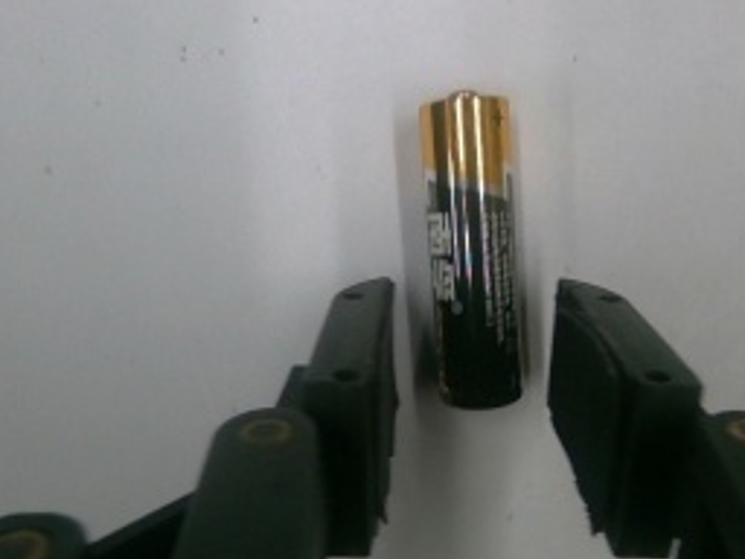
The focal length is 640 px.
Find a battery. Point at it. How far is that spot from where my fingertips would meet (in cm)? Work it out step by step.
Where the fingertips would meet: pixel (473, 354), depth ≈ 11.2 cm
Battery: pixel (464, 120), depth ≈ 9.5 cm
Forward = object depth - fingertip depth = 9.5 - 11.2 = -1.7 cm
Right of the fingertips ≈ -0.3 cm
Down from the fingertips ≈ -3.6 cm
Straight-line distance = sqrt(forward^2 + right^2 + down^2) = sqrt((-1.7)^2 + (-0.3)^2 + (-3.6)^2) = 4.0 cm
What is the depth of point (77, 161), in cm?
10.5
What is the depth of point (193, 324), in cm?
11.1
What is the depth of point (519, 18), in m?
0.104
